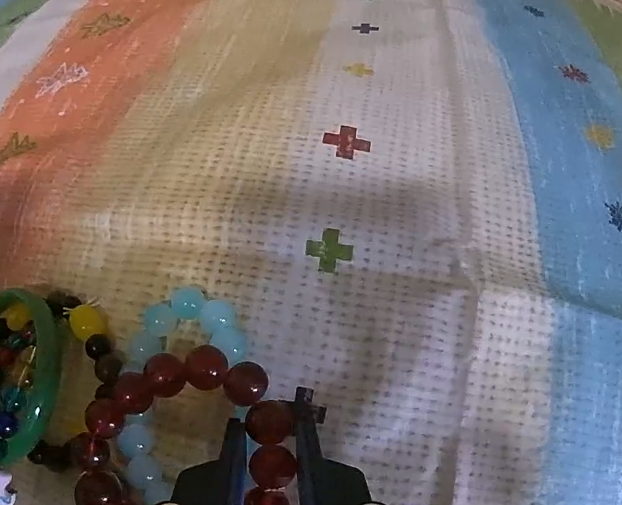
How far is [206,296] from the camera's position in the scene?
0.461 feet

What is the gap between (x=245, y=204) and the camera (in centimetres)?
15.9

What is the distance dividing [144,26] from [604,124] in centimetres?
29.1

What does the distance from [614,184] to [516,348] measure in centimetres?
11.7

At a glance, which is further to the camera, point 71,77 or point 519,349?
point 71,77

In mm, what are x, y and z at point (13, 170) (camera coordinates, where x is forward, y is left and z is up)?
(183, 153, 51)

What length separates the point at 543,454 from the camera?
0.110 m

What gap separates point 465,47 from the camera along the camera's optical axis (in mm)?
224

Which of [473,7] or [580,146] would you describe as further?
[473,7]

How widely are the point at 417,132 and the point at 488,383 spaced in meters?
0.109

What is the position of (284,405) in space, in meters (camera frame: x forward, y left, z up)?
(0.114, 0.007, -0.042)

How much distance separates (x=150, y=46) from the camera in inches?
9.09

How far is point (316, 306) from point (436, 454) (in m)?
0.060

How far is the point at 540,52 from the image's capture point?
0.766 feet

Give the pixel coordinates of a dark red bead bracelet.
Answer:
[168,376]

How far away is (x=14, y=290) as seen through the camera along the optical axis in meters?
0.135

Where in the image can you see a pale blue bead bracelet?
(203,313)

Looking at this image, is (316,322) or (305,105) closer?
(316,322)

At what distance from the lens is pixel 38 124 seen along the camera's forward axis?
0.201 metres
